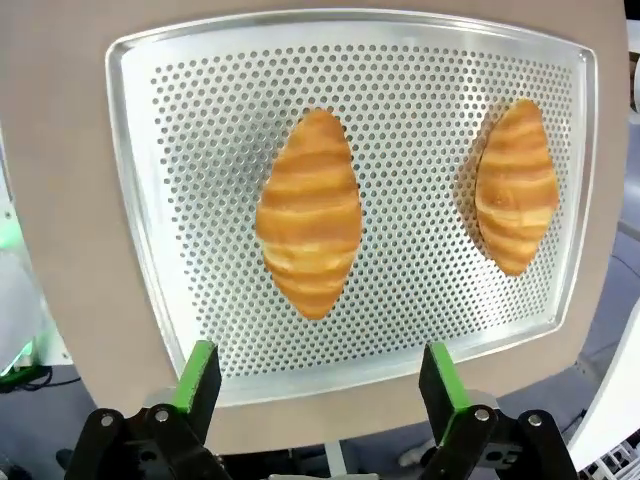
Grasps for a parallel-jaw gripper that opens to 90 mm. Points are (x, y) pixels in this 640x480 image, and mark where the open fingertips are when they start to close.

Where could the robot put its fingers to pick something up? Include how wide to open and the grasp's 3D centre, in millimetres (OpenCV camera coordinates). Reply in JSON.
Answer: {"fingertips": [[240, 208], [367, 229]], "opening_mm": 89, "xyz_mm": [-10, -19, 244]}

